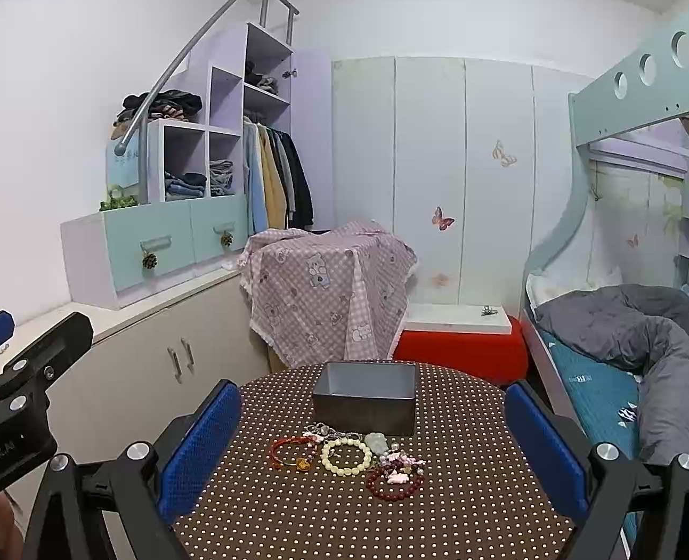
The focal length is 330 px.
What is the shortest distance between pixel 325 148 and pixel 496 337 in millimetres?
1349

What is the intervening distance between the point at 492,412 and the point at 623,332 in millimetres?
941

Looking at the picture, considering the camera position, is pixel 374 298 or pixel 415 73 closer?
pixel 374 298

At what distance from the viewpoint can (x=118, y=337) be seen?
70.5 centimetres

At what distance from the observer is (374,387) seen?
0.435m

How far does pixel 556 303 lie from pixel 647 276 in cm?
82.9

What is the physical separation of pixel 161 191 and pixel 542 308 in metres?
1.673

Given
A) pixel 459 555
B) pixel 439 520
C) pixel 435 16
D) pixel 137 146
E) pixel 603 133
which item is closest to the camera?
pixel 459 555

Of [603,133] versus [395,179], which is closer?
[603,133]

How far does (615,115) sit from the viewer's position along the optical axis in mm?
870

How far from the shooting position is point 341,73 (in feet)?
5.483

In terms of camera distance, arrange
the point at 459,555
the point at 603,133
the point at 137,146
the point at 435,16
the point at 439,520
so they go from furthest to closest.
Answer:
the point at 435,16 > the point at 603,133 > the point at 137,146 > the point at 439,520 > the point at 459,555

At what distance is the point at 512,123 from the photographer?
1.481 metres

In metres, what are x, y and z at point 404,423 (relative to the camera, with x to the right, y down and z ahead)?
(0.080, 0.196, 0.413)

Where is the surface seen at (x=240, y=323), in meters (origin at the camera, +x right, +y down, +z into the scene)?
(-0.415, 0.169, 1.251)

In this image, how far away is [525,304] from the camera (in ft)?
5.315

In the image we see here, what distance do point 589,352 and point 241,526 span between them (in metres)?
1.301

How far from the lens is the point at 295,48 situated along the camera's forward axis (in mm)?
1671

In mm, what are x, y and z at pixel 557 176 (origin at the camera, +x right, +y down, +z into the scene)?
(1155, -586, 1474)

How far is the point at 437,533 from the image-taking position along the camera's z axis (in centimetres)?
25.4

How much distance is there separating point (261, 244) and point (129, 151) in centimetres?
67.8

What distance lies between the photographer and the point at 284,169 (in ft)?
5.186
